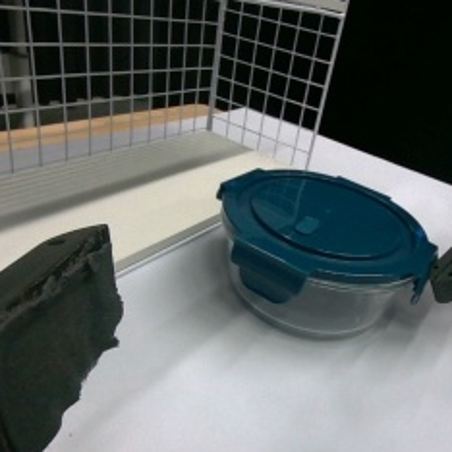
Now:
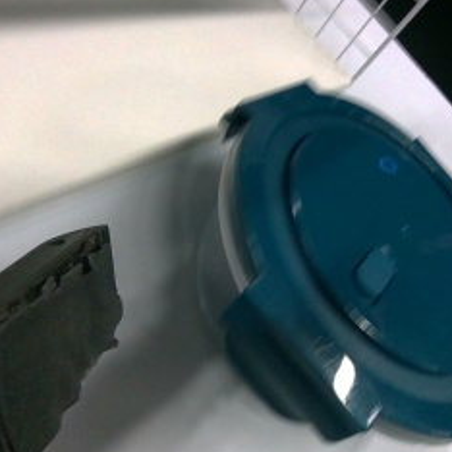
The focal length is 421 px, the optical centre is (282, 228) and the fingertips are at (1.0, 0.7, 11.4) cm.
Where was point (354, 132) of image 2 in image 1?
[287, 181]
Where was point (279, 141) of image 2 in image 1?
[245, 194]
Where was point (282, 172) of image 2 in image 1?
[249, 204]
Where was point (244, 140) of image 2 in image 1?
[226, 196]
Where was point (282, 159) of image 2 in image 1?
[248, 199]
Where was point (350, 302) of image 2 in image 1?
[296, 238]
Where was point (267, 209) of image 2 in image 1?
[244, 216]
